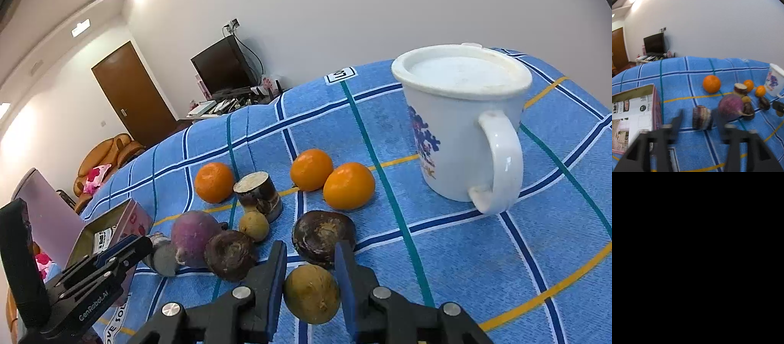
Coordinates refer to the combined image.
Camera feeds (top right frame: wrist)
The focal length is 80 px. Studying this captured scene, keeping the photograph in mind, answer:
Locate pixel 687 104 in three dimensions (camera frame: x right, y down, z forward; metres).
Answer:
(-0.024, 0.042, 0.181)

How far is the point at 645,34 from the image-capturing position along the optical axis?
4.978 ft

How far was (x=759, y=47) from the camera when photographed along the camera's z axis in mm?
767

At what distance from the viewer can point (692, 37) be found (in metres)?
1.163

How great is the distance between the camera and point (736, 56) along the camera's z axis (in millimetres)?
1023

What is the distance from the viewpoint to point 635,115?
0.473ft

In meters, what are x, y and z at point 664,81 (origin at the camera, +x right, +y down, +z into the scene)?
(-0.093, -0.014, 0.213)

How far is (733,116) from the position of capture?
0.127 m

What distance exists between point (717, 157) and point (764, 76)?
35.3 centimetres

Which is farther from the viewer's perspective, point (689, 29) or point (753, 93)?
point (689, 29)

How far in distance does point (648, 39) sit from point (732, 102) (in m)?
2.067

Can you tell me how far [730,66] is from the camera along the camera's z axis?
0.817ft

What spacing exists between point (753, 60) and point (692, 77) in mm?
287

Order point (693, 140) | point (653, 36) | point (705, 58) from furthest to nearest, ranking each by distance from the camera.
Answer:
point (653, 36), point (705, 58), point (693, 140)

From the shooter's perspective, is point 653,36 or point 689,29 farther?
point 653,36

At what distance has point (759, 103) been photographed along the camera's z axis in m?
0.167

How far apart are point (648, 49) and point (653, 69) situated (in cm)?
193.7
